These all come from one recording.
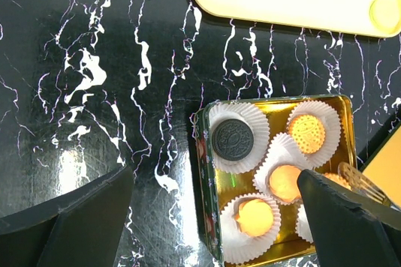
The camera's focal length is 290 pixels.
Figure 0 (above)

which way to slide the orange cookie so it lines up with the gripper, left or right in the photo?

Left.

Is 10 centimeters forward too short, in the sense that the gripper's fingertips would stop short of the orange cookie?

Yes.

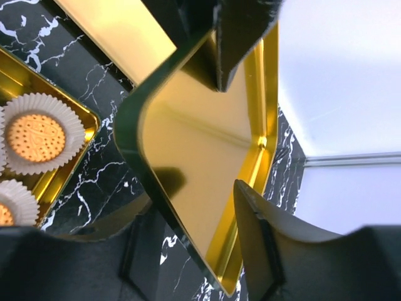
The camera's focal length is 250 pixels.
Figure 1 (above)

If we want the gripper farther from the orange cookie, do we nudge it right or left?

Right.

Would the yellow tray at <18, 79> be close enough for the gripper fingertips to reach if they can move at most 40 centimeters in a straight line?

Yes.

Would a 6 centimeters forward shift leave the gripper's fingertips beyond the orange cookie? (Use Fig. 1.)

No.

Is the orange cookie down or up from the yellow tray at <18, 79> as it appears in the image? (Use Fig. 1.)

Down.

